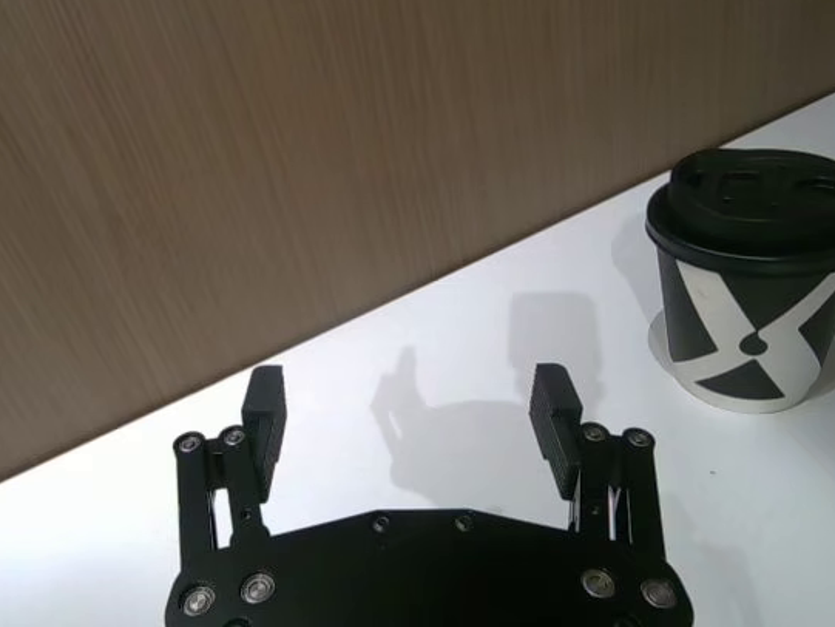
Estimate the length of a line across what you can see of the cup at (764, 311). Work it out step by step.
Actual size ≈ 12.1 cm
Edges: (764, 150), (764, 411)
Size in pixels = 411 − 150 = 261 px
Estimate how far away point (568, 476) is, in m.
0.137
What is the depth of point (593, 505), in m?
0.125
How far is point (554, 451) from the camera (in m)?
0.144
